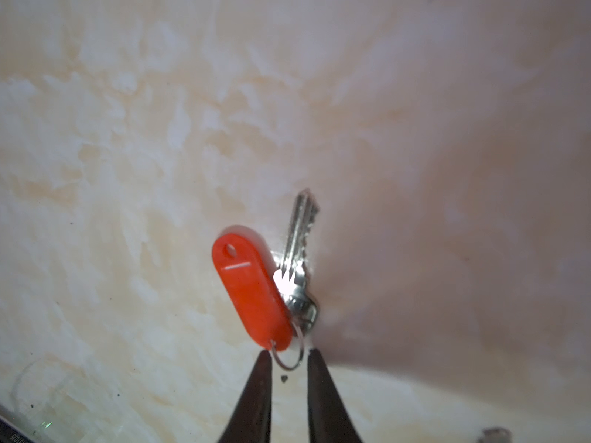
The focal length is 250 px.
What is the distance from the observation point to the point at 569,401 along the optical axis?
0.242 feet

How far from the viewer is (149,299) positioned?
0.400 ft

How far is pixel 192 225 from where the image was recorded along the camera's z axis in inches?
3.76

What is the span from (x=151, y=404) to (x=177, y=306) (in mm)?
99

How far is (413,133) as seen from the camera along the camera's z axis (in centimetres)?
6.2

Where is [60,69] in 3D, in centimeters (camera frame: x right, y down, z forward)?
(-8.7, -5.3, 8.9)

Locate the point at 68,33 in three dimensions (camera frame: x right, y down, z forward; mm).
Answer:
(-77, -60, 82)

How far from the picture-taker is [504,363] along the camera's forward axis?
7.6 centimetres

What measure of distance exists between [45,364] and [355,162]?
295 millimetres

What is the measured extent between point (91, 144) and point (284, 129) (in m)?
0.083

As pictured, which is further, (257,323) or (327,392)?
(257,323)

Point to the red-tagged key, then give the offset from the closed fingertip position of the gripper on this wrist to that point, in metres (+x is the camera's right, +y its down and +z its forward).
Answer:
(252, 292), offset (-0.012, -0.025, 0.000)

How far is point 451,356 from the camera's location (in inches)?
3.17

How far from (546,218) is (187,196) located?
0.341 ft

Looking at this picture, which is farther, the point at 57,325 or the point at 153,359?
the point at 57,325

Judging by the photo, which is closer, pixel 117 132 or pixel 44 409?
pixel 117 132

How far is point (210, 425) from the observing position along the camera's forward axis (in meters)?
0.147

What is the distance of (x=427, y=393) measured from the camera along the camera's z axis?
8.9 cm
